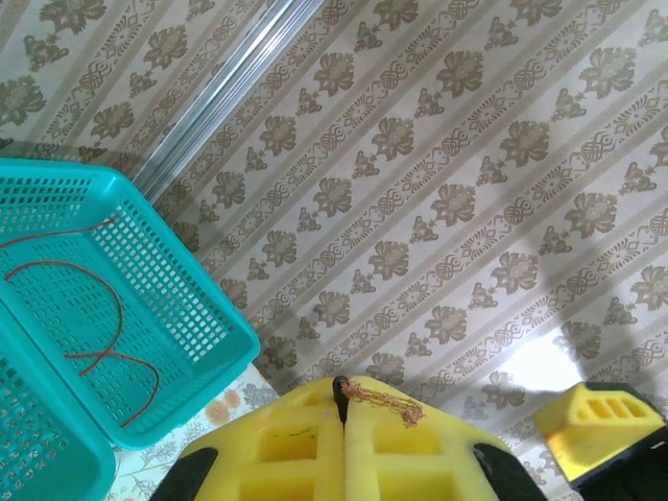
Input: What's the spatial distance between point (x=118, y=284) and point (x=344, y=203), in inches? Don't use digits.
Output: Fourteen inches
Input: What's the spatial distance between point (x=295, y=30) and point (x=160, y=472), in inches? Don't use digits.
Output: Twenty-six inches
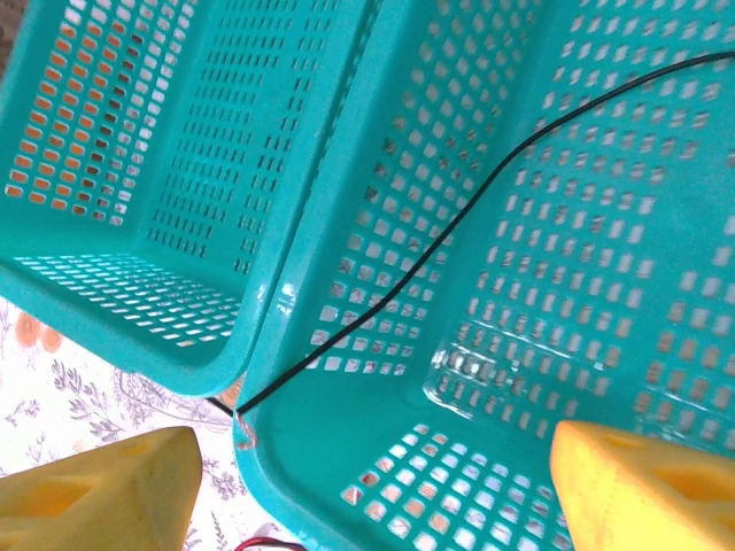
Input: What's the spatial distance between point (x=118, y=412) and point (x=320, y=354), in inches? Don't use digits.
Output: Ten inches
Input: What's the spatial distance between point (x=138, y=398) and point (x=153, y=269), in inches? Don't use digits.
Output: Four inches
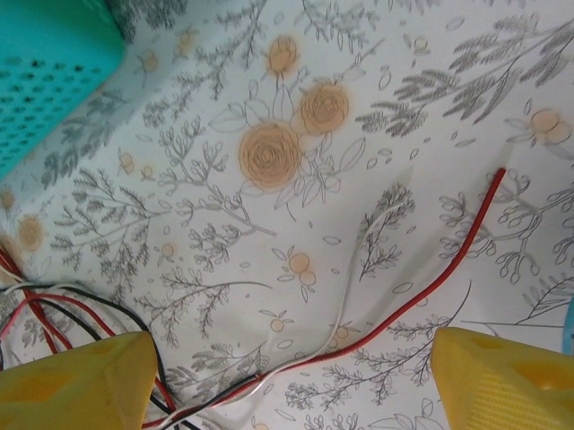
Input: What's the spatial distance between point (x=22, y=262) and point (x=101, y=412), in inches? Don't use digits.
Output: Eleven inches
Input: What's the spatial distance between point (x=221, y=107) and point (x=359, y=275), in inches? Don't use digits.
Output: Five inches
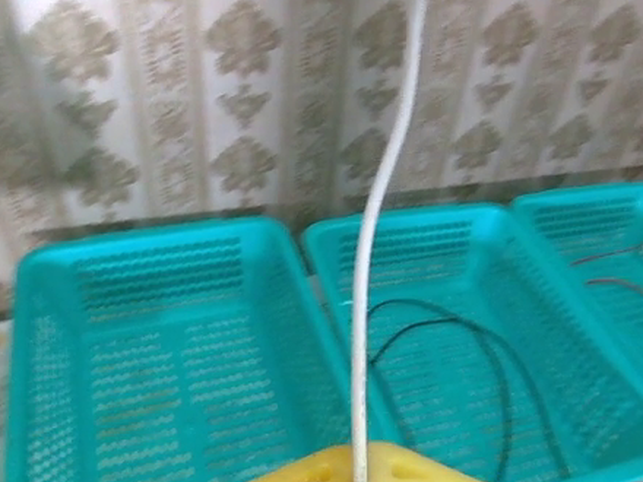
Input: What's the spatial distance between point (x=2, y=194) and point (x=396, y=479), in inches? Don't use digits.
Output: Twenty-three inches
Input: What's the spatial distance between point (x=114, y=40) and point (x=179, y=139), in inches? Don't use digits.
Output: Four inches
